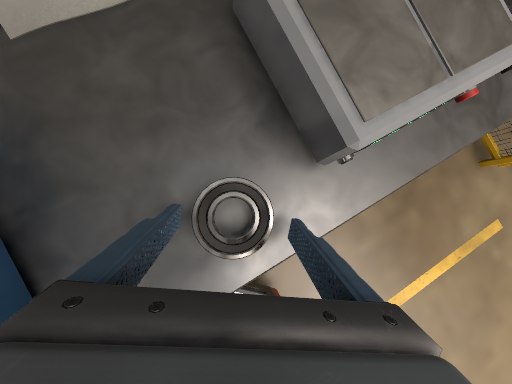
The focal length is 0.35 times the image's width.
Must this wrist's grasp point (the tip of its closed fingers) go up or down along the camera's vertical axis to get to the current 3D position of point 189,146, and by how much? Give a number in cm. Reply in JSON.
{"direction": "up", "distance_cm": 8.7}

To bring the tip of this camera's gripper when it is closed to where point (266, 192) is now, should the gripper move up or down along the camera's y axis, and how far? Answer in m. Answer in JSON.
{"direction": "up", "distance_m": 0.031}

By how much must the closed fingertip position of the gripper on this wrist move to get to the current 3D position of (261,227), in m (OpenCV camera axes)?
(0.026, 0.008, 0.010)

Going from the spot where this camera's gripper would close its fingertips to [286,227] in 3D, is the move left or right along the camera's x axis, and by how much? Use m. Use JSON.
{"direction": "right", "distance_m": 0.058}

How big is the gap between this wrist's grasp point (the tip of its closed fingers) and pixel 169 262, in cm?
9.2

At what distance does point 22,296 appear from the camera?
180 millimetres

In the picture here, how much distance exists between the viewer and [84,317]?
5.4 centimetres

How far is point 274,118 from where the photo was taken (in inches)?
9.86

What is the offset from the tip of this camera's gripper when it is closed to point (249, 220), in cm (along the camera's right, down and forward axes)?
(1.2, 0.3, 3.0)

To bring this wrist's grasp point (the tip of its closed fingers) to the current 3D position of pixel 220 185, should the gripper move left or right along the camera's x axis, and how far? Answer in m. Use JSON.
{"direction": "left", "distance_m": 0.019}

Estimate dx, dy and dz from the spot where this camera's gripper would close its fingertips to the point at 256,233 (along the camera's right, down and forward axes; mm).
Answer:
(20, 14, 9)

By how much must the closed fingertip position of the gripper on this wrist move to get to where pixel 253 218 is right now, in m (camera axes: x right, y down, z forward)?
(0.017, -0.002, 0.014)

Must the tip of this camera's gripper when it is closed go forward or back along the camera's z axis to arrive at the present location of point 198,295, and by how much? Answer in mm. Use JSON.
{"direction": "back", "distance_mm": 137}

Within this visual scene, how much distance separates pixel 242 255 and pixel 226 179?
0.276ft

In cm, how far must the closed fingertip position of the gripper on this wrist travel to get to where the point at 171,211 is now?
6.6

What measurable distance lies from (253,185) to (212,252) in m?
0.08

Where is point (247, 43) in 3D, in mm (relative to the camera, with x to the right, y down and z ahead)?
(-11, -196, 254)

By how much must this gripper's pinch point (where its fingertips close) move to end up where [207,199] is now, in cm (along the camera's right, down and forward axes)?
(-3.3, -2.4, 0.4)

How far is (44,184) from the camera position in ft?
0.68

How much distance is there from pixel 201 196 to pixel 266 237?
0.08m
